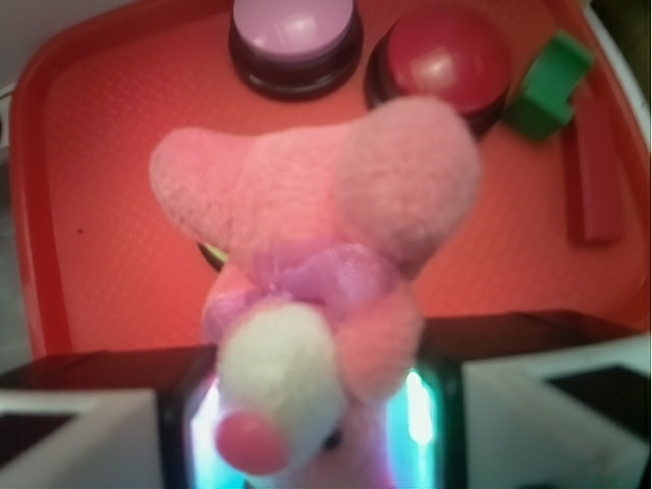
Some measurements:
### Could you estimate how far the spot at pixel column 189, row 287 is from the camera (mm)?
The camera is 214 mm from the spot at pixel column 189, row 287.

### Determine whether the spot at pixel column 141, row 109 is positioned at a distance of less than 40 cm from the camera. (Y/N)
Y

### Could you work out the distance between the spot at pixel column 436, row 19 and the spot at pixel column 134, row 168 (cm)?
~21.8 cm

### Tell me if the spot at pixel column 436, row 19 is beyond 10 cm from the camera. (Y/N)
Y

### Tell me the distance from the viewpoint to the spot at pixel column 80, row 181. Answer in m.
Around 0.227 m.

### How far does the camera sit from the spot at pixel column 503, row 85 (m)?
I'd estimate 0.196 m.

